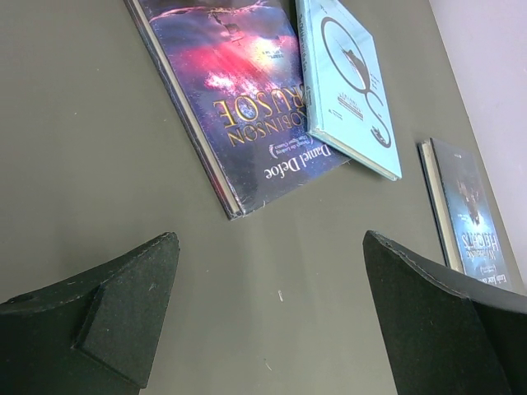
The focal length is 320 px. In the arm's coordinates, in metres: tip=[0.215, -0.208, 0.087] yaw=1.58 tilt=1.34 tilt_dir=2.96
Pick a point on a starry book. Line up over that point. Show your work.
Starry book: at (465, 224)
Spot straight below the gripper: (196, 264)
Gap right in the image ≈ 0.374 m
Gap up in the image ≈ 0.097 m
Image right, in the arm's axes = (cos(yaw), sin(yaw)) = (cos(1.58), sin(1.58)) = (-0.009, 1.000)
Image up, in the arm's axes = (-sin(yaw), cos(yaw)) = (-1.000, -0.009)
Move = gap right · image right + gap up · image up = 0.374 · (-0.009, 1.000) + 0.097 · (-1.000, -0.009) = (-0.100, 0.373) m
New position = tip + move = (0.215, -0.208) + (-0.100, 0.373) = (0.115, 0.165) m
Length of the move = √((-0.100)² + 0.373²) = 0.386 m
Lined up already (within 0.02 m)? 0.386 ≥ 0.02, so no
